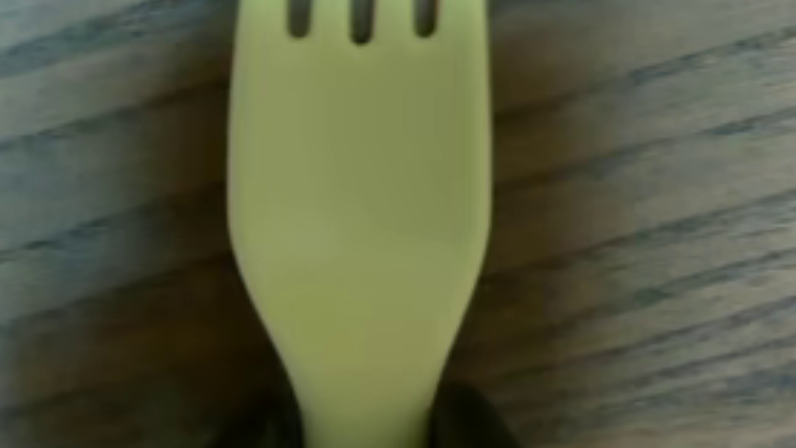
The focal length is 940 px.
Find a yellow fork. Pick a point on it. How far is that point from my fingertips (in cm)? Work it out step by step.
Where the fingertips would meet: at (349, 438), depth ≈ 9.5 cm
Yellow fork: at (363, 116), depth ≈ 9.0 cm
Ahead = object depth − fingertip depth = 9.0 − 9.5 = -0.5 cm
Right of the fingertips ≈ 0.1 cm
Down from the fingertips ≈ -3.3 cm
Total distance = √(ahead² + right² + down²) = √((-0.5)² + 0.1² + (-3.3)²) = 3.3 cm
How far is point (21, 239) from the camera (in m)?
0.10
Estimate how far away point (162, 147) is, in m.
0.10
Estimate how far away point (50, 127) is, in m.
0.10
